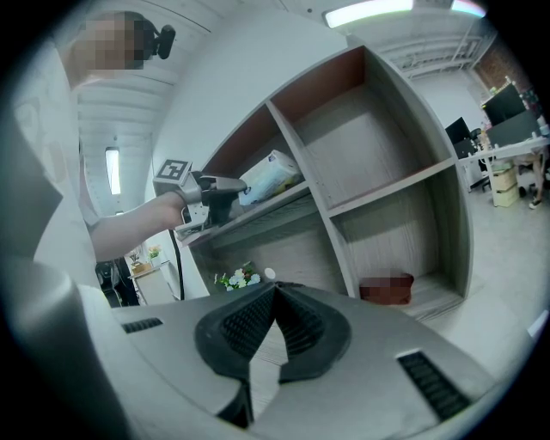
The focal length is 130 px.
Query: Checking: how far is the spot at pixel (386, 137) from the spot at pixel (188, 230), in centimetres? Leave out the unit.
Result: 49.5
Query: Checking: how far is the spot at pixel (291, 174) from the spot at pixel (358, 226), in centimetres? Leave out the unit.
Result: 22.2
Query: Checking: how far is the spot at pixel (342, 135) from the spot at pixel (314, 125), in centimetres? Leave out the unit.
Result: 8.3
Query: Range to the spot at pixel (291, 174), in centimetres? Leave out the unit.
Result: 25.3
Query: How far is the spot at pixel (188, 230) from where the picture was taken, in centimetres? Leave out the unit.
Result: 22.0
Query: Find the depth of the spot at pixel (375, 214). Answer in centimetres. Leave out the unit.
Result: 27.8
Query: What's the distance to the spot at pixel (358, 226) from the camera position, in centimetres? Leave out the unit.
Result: 30.5
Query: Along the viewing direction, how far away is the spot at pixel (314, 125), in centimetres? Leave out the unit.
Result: 31.7
